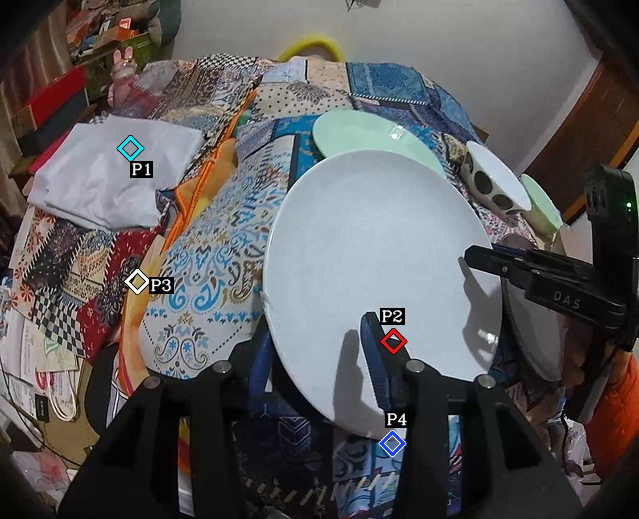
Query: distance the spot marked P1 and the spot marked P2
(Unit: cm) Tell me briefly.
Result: Looks like 57.1 centimeters.
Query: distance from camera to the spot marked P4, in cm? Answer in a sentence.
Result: It's about 12.7 centimeters away.
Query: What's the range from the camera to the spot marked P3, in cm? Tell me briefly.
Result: Somewhere near 19.5 centimeters.
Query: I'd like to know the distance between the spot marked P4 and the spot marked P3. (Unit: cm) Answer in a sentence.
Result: I'd say 26.2 centimeters.
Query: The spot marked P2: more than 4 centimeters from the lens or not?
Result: Yep.
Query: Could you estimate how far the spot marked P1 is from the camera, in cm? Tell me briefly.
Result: Roughly 36.1 centimeters from the viewpoint.
